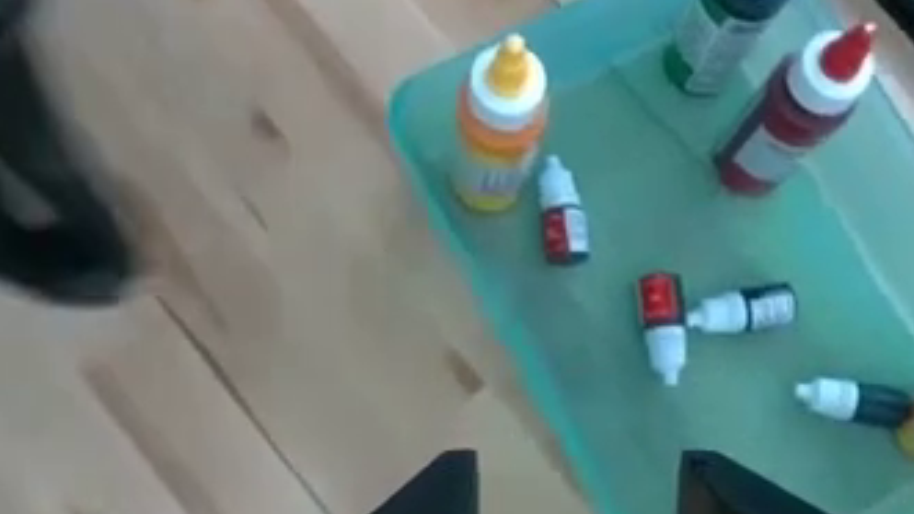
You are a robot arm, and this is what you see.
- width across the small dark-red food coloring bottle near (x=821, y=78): 3.1 centimeters
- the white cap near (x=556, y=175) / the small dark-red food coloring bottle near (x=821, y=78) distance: 11.8 centimeters
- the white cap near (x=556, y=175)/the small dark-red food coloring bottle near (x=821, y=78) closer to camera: The small dark-red food coloring bottle
